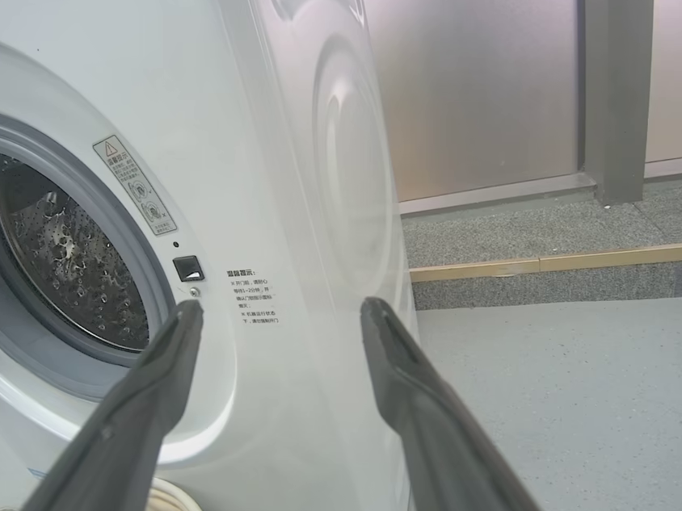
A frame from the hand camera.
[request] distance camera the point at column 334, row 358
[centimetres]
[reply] about 33.4 cm
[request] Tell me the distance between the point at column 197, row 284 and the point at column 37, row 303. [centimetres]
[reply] about 34.4 cm
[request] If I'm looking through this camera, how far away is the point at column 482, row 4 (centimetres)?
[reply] about 99.1 cm
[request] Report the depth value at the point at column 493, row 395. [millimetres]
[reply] about 758 mm
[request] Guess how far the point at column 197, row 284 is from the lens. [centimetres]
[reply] about 32.1 cm
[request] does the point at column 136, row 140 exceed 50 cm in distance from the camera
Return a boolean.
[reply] false
